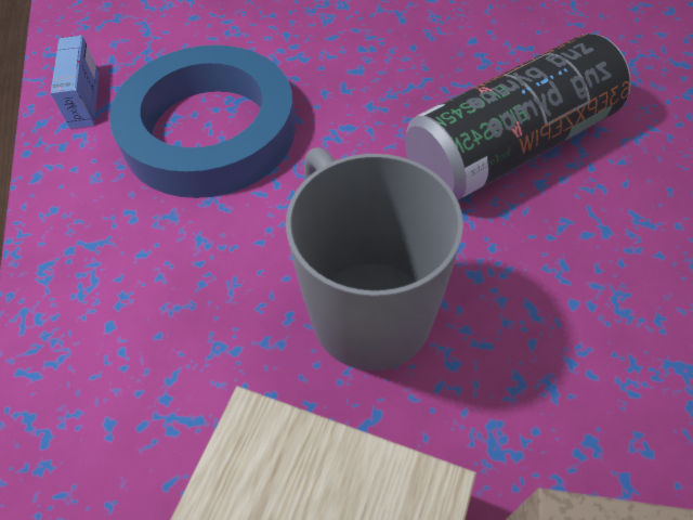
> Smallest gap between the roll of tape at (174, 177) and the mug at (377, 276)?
51 mm.
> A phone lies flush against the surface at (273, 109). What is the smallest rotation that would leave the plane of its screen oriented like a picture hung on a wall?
90 deg.
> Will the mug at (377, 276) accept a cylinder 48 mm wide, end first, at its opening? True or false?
True.
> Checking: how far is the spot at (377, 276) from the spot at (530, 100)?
129 mm.
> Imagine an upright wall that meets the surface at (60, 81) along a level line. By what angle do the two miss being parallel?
90 deg.
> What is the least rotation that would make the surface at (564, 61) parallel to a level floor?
2 deg.
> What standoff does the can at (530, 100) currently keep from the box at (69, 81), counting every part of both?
207 mm.
